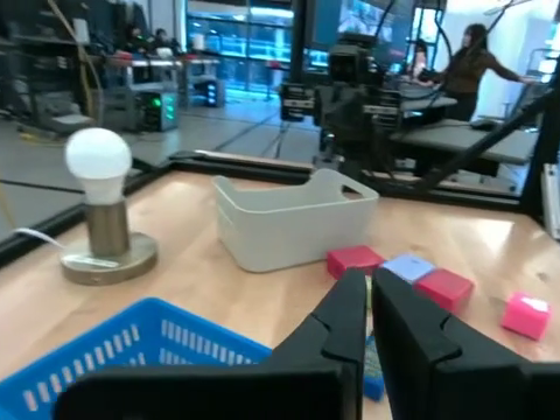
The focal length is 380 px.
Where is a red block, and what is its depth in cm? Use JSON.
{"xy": [448, 287], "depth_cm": 44.5}
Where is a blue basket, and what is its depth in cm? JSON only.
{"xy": [155, 334], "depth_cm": 31.6}
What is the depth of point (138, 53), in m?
4.16
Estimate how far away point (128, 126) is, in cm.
413.5
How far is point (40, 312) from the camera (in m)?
0.38
